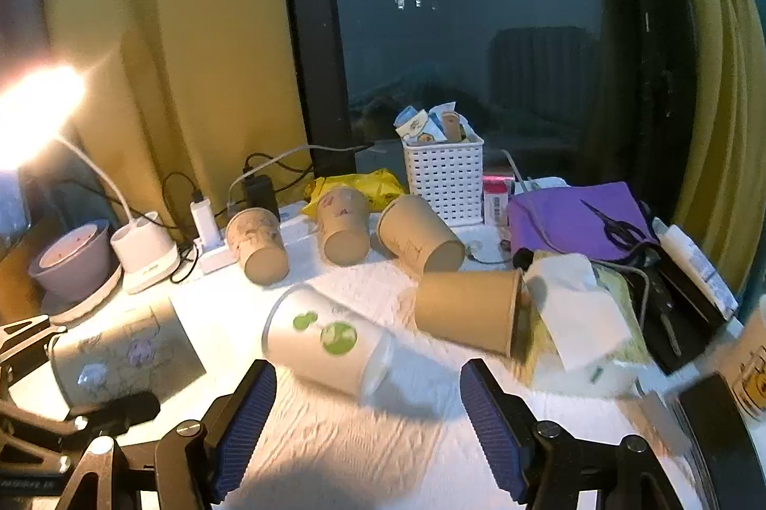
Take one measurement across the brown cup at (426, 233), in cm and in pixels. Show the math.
Real span ≈ 5.9 cm
Endpoints: (399, 257), (442, 220)
Apparent span = √((442 − 399)² + (257 − 220)²) = 57 px
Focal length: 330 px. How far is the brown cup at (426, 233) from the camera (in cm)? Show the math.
Distance = focal length × real span / apparent span = 330 × 5.9 / 57 = 34.2 cm
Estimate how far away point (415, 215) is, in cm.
33.2
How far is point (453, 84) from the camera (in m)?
0.499
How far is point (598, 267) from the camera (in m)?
0.245
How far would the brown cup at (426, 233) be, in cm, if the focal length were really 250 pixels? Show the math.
Distance = focal length × real span / apparent span = 250 × 5.9 / 57 = 25.9 cm
